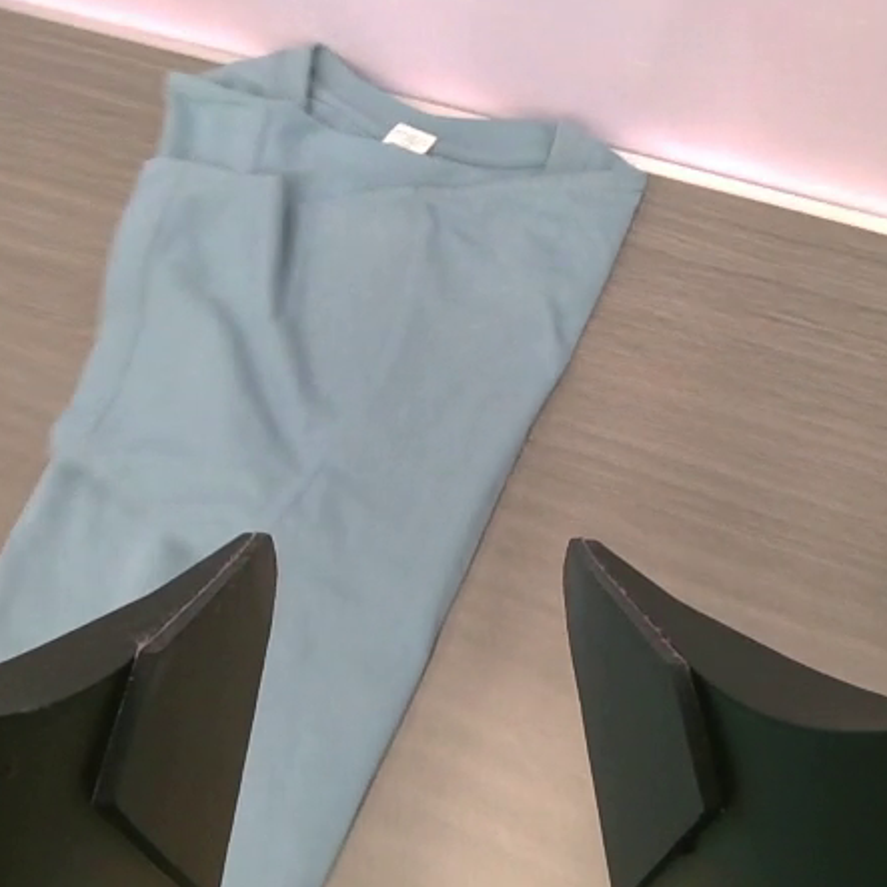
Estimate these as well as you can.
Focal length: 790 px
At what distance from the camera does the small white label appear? 435 mm
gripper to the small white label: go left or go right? Left
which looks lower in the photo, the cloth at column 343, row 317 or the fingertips The fingertips
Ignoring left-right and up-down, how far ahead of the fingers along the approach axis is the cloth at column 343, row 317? 248 mm
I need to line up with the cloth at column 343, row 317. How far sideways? 45 mm left
